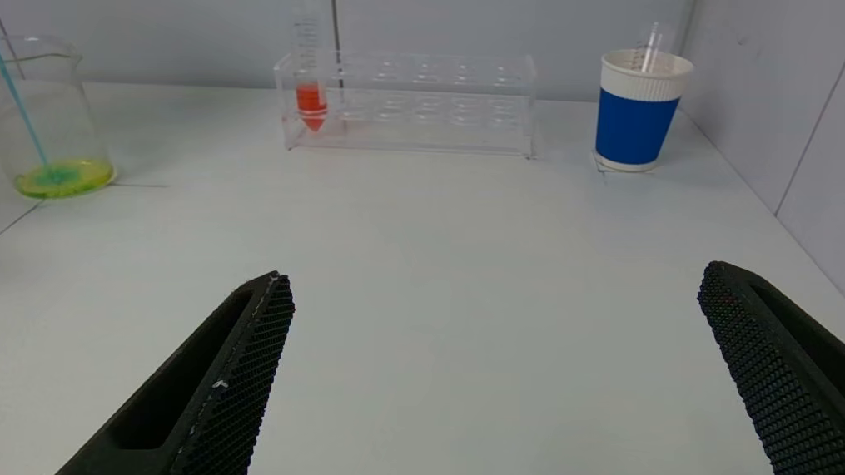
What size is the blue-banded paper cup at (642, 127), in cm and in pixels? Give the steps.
Real size ≈ 8.9 cm
Endpoints: (639, 171), (647, 72)
Size in pixels = √((647 - 639)² + (171 - 72)²) = 99 px
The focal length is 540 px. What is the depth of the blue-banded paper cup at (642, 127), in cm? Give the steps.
Depth = focal length · real size / size in pixels = 540 · 8.9 / 99 = 48.5 cm
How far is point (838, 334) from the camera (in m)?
0.333
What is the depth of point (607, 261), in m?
0.385
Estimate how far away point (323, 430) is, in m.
0.262
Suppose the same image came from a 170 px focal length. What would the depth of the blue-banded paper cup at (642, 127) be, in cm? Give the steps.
Depth = focal length · real size / size in pixels = 170 · 8.9 / 99 = 15.3 cm
